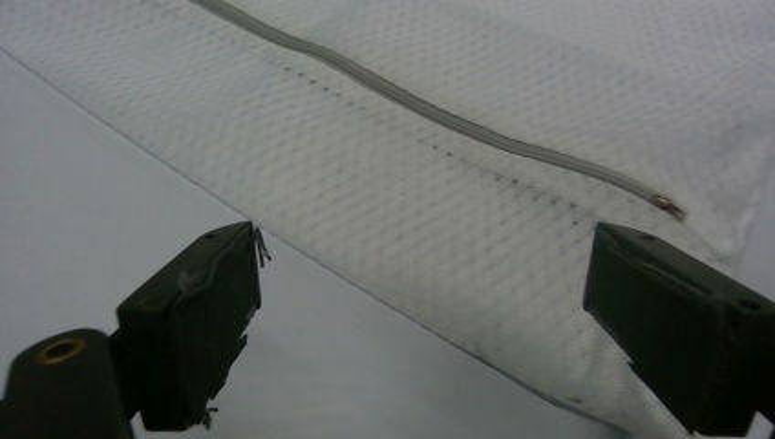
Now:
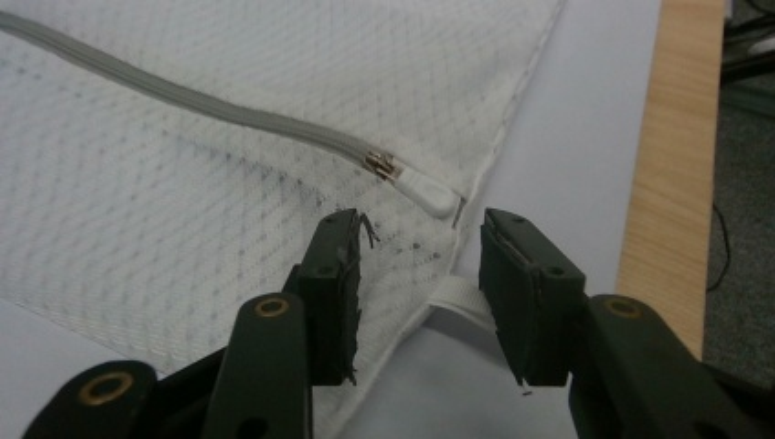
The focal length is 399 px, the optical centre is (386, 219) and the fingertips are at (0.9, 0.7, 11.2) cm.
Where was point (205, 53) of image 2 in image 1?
[468, 88]
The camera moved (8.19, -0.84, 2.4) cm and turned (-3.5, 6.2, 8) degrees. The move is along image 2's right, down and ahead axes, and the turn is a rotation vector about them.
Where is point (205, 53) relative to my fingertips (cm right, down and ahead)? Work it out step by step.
Same point in image 1: (468, 88)
Lens distortion: small
Corrected for the turn = (468, 88) rotated by (3.5, -6.2, -8) degrees = (405, 55)
Disparity in x = 405 - 205 = 200 px
Pixels from centre = 405 - 386 = 19 px
Depth = (focal length · move right - pixels from centre · move ahead) / disparity = (399 · 8.19 - 19 · 2.4) / 200 = (3267.81 - 45.6) / 200 = 3222.21 / 200 = 16.1 cm
Right of the camera = (x - centre x) · depth / focal length = (205 - 386) · 16.1 / 399 = -7.3 cm
Down from the camera = (y - centre y) · depth / focal length = (53 - 219) · 16.1 / 399 = -6.7 cm
From the fingertips = (right, down, depth) - fingertips = (-7.3, -6.7, 16.1) - (0.9, 0.7, 11.2) = (-8.2, -7.4, 4.9) cm
Between the fingers? no
